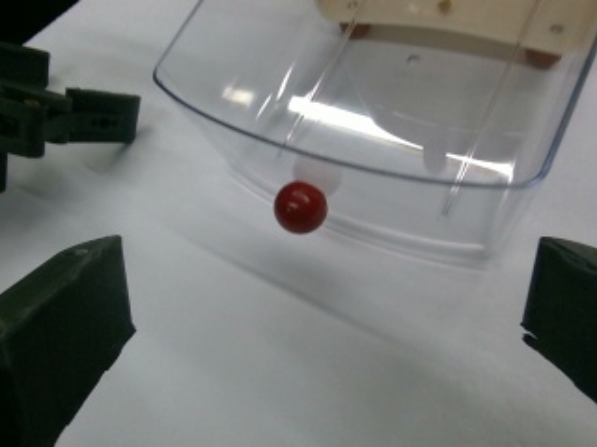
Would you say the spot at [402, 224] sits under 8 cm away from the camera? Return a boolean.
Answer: False
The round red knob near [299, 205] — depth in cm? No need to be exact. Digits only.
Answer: 13
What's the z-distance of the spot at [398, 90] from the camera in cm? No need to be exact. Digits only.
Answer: 20
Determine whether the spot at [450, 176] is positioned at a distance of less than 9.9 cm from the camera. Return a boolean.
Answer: False
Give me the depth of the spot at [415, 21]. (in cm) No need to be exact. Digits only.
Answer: 19
